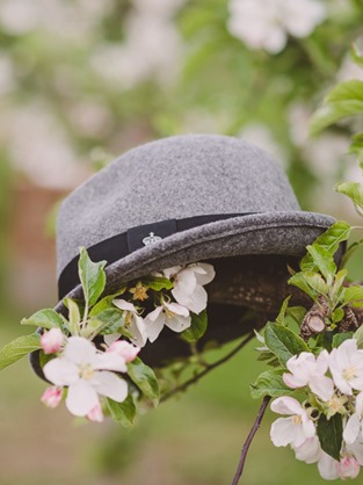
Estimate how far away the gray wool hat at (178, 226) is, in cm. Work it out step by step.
Edge pixels: (57, 278), (334, 220)
True size ≈ 36.7 cm
Size in the image = √((334 - 57)² + (278 - 220)²) = 283 px
Focal length ≈ 750 px
Distance from the camera = focal length × true size / size in the image = 750 × 36.7 / 283 = 97.3 cm
